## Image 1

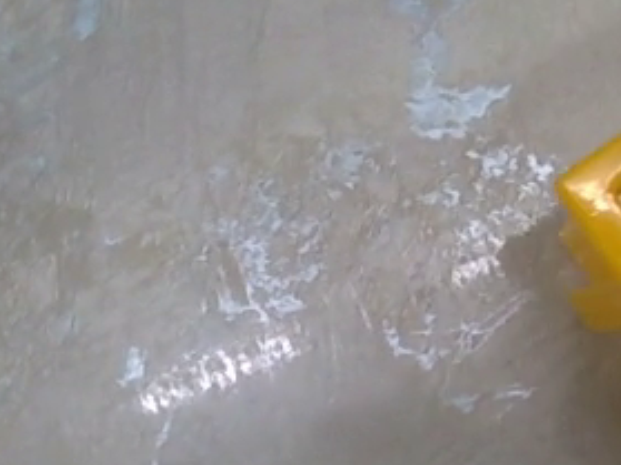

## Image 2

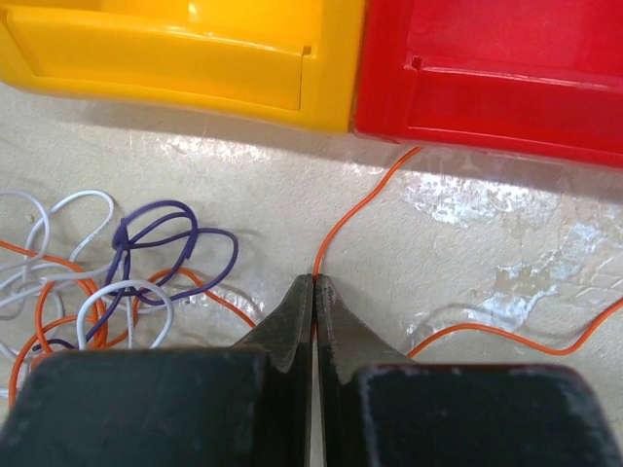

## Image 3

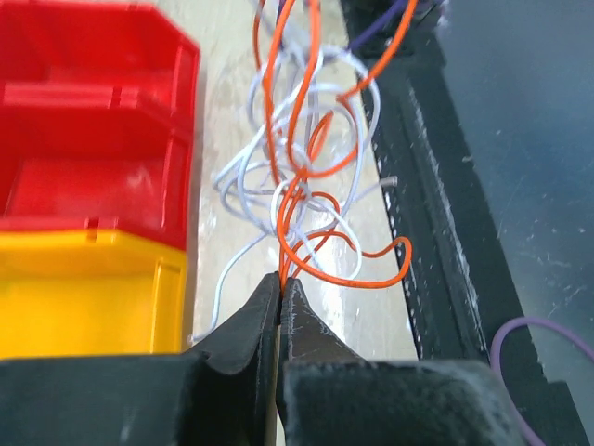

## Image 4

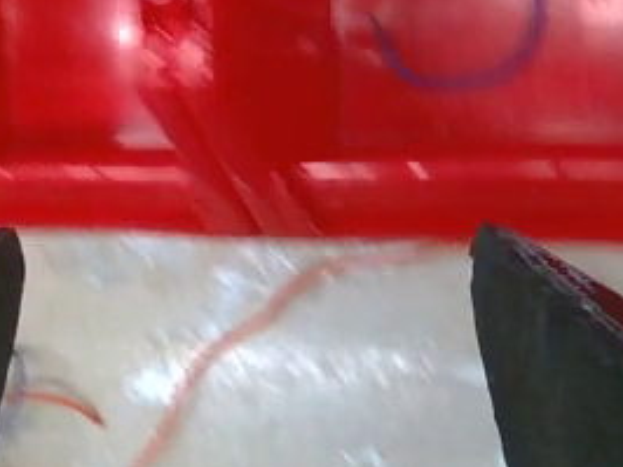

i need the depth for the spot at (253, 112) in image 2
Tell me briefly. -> Roughly 0.121 m from the viewpoint.
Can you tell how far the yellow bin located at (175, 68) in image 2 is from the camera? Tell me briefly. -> Around 0.115 m.
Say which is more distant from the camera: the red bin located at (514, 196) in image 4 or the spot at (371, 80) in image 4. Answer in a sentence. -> The spot at (371, 80) in image 4, it's more distant.
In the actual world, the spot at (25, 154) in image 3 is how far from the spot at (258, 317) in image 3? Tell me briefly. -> 0.363 m
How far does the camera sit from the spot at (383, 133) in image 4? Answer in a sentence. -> Its depth is about 0.261 m.
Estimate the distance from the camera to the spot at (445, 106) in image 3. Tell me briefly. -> Close to 0.436 m.
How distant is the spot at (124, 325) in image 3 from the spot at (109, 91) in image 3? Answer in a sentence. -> I'd say 0.196 m.
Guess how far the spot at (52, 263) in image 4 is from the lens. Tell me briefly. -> About 0.315 m from the camera.
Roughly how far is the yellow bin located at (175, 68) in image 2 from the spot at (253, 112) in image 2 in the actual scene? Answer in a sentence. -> It comes to 0.026 m.
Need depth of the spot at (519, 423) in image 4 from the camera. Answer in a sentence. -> Its depth is about 0.130 m.
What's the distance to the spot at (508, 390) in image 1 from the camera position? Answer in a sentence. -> I'd say 0.272 m.
